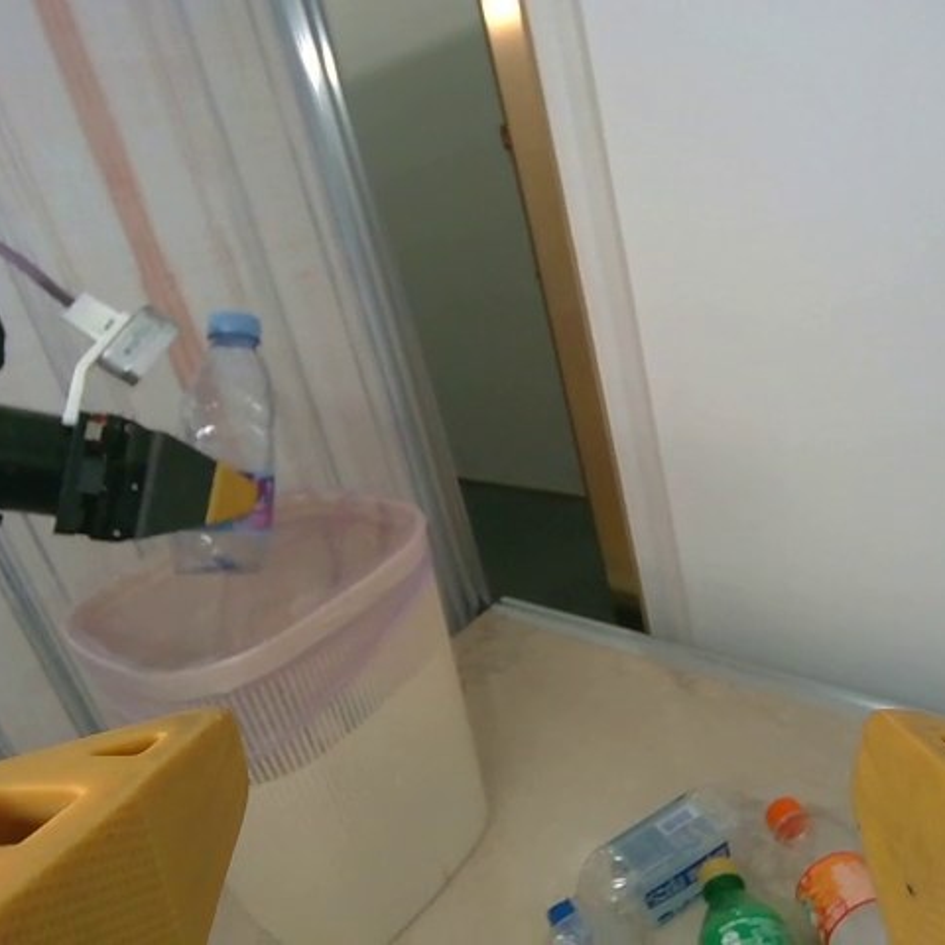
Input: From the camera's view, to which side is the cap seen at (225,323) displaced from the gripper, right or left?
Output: left
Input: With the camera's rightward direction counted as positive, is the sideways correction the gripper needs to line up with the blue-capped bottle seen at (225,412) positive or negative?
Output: negative
